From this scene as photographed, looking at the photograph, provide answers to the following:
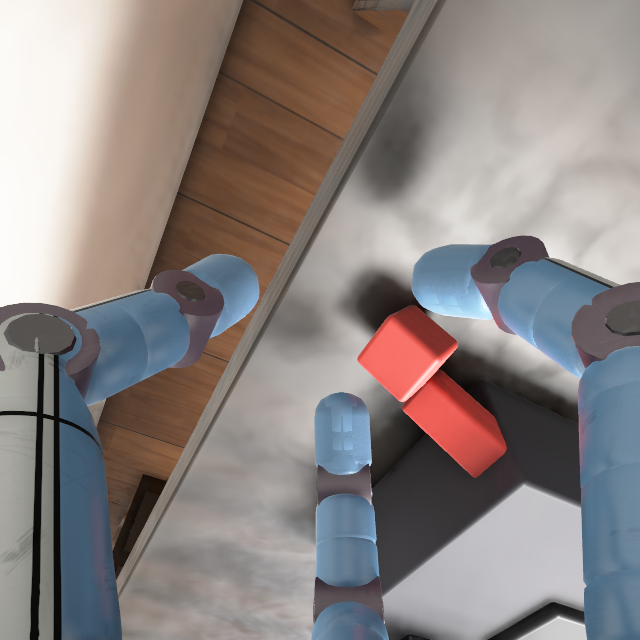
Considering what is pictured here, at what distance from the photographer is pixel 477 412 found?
0.164 metres

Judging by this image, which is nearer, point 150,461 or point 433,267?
point 433,267

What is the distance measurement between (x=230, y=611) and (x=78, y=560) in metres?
0.294

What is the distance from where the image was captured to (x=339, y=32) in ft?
2.512

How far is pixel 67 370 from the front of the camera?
0.071 m

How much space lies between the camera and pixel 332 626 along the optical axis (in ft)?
0.363

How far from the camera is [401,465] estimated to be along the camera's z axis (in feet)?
0.685

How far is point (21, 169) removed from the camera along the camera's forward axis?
0.276 meters

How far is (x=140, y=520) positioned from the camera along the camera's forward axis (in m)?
1.284

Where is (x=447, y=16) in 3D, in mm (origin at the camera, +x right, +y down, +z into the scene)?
(33, -78, 118)

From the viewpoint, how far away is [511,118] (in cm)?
13.1

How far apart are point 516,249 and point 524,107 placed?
5.5 centimetres

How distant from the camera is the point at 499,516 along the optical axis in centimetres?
15.3

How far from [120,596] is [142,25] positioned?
1.360ft

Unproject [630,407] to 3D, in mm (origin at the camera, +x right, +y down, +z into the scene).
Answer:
(41, 11, 60)

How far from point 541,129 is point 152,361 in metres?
0.123

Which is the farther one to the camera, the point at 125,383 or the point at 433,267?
the point at 433,267

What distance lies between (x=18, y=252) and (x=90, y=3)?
16.5cm

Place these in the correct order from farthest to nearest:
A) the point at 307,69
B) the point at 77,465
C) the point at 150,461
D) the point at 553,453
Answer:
the point at 150,461 → the point at 307,69 → the point at 553,453 → the point at 77,465

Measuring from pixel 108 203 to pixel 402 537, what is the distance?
17.48 inches

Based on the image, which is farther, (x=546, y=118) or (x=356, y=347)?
(x=356, y=347)

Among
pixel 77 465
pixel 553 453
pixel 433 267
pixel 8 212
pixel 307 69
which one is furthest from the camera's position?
pixel 307 69

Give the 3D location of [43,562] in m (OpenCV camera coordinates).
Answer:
(-0.030, 0.026, 0.050)
